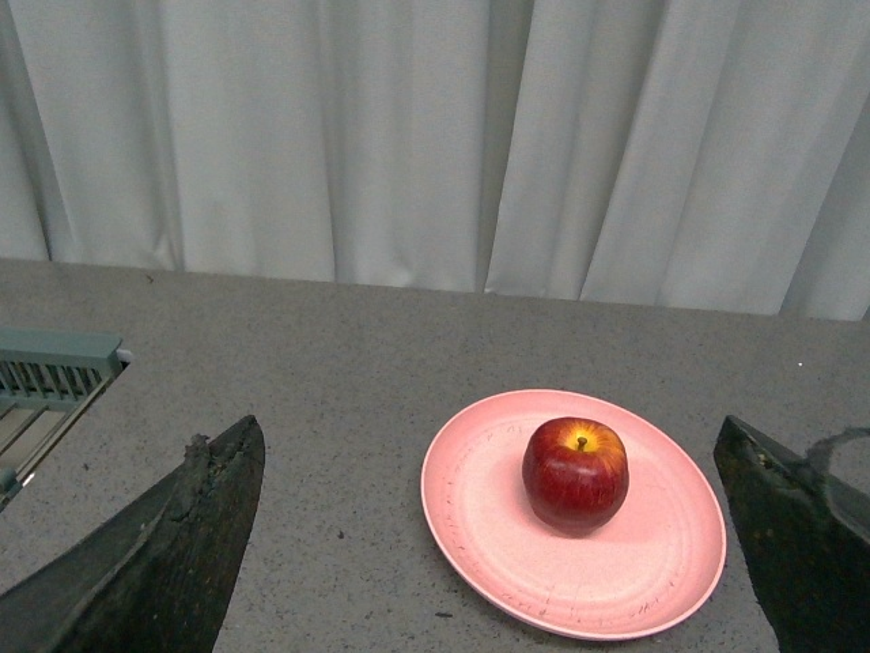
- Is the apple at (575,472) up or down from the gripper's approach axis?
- down
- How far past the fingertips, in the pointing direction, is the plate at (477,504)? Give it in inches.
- 8.8in
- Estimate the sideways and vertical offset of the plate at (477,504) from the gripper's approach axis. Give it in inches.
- 1.0in right / 10.2in down
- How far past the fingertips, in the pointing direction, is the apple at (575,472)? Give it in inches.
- 7.7in
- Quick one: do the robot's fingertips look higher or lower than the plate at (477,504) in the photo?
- higher
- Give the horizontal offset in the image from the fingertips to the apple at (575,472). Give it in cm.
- 8.7cm right
